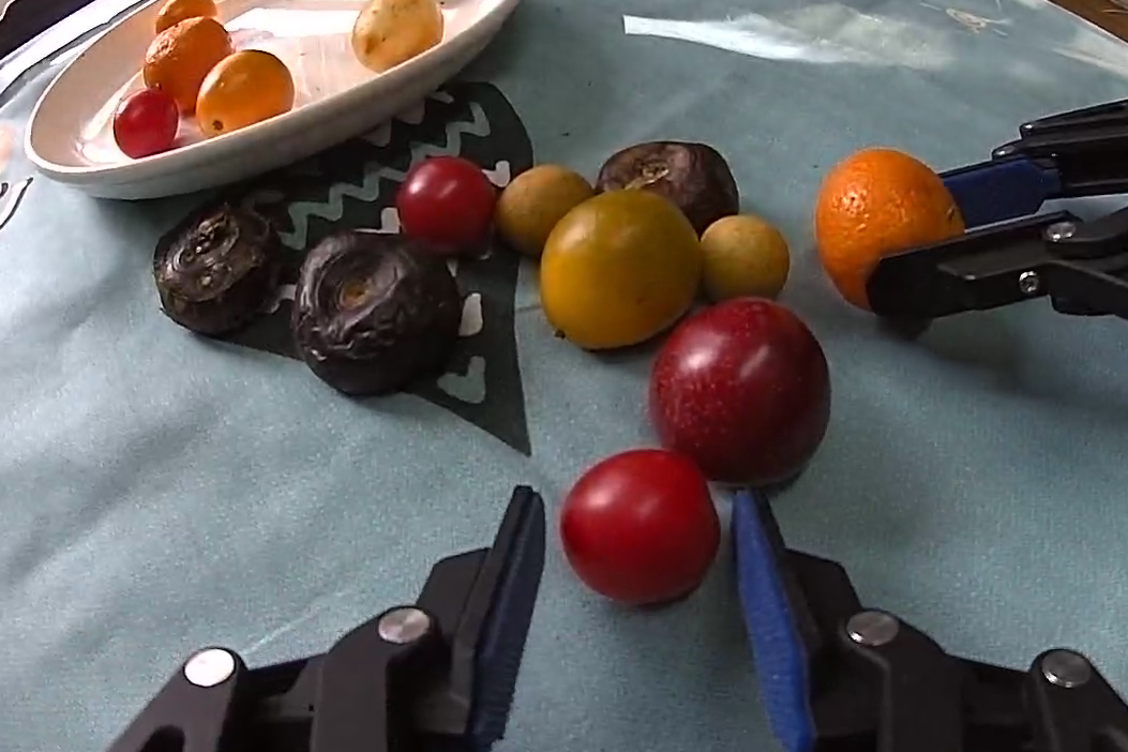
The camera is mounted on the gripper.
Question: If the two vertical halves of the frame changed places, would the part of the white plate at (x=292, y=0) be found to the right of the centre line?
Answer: Yes.

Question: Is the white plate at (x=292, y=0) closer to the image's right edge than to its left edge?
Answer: No.

